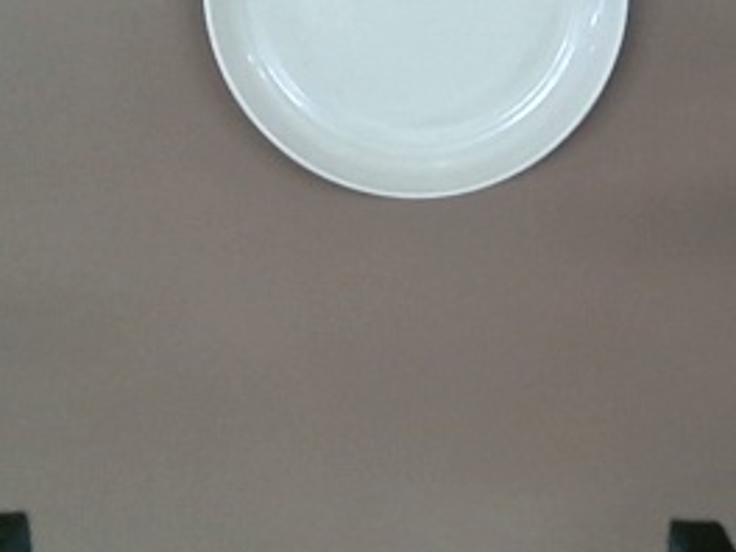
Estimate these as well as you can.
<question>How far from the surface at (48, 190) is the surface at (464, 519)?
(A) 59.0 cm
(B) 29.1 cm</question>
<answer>B</answer>
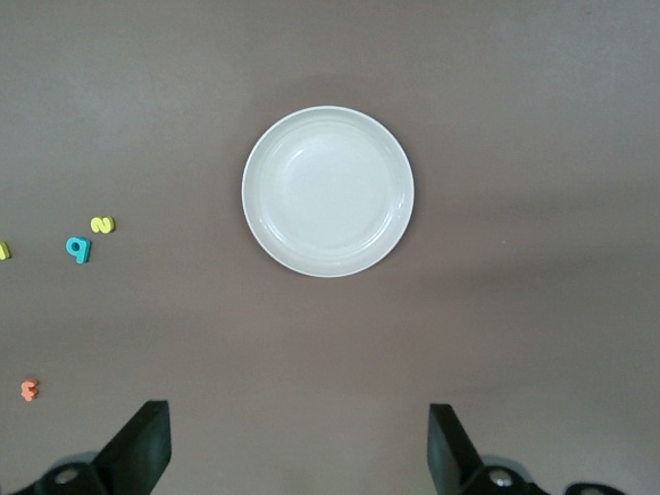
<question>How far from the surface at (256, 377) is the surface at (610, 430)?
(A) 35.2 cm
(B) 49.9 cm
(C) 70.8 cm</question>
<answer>B</answer>
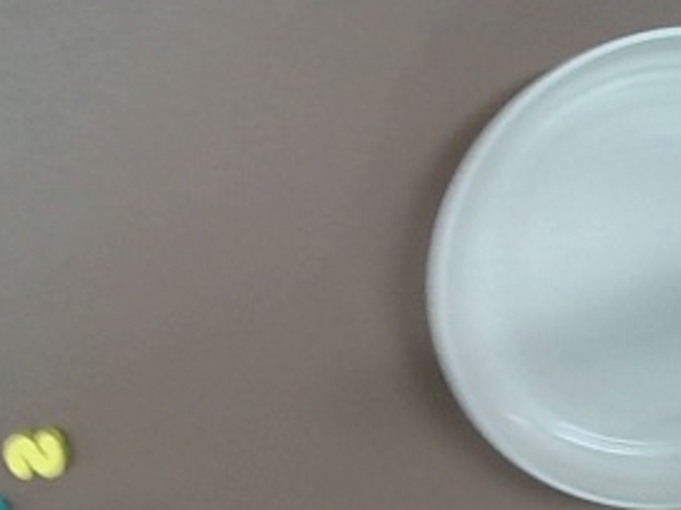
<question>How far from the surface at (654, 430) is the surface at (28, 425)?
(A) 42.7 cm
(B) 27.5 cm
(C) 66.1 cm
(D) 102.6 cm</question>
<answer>B</answer>
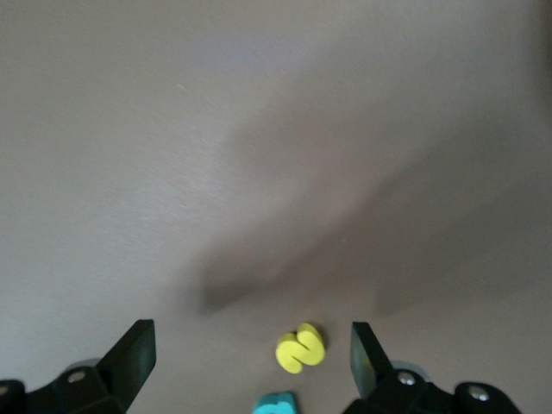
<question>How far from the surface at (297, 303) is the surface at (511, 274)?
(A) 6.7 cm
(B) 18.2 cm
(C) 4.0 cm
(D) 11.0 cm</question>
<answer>D</answer>
